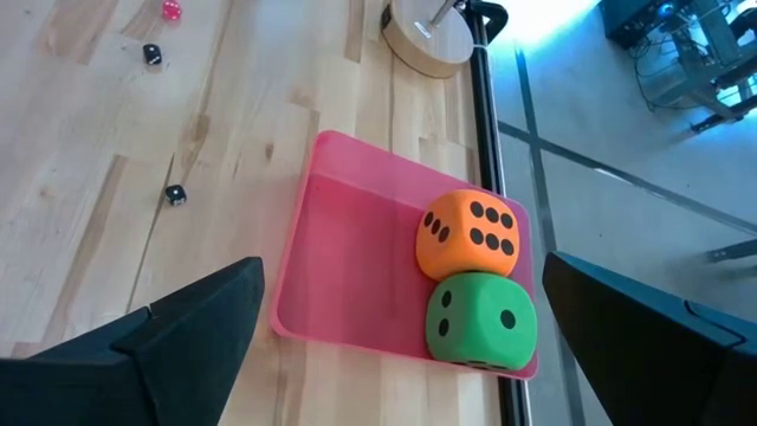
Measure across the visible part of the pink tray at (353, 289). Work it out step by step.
True size ≈ 18.8 cm
Edges: (353, 346), (393, 155)
Size in the image = sqrt((393 - 353)^2 + (346 - 155)^2) = 195 px
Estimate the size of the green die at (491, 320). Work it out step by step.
True size ≈ 10.3 cm
Edges: (426, 320), (536, 320)
Size in the image = 536 - 426 = 110 px
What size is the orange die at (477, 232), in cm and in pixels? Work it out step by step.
True size ≈ 10.3 cm
Edges: (416, 236), (517, 231)
Size in the image = sqrt((517 - 416)^2 + (236 - 231)^2) = 101 px
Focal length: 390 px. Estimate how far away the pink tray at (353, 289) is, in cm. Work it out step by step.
Distance from the camera = focal length * true size / size in the image = 390 * 18.8 / 195 = 37.6 cm
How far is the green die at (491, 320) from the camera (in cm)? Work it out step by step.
Distance from the camera = focal length * true size / size in the image = 390 * 10.3 / 110 = 36.5 cm
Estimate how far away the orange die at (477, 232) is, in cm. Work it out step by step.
Distance from the camera = focal length * true size / size in the image = 390 * 10.3 / 101 = 39.8 cm
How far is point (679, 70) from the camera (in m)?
2.774
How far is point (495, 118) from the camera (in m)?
0.555
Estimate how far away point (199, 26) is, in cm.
41.7
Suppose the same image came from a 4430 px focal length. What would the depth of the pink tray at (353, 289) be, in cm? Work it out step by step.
Distance from the camera = focal length * true size / size in the image = 4430 * 18.8 / 195 = 427.1 cm
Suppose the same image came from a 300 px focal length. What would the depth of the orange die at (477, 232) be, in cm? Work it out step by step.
Distance from the camera = focal length * true size / size in the image = 300 * 10.3 / 101 = 30.6 cm
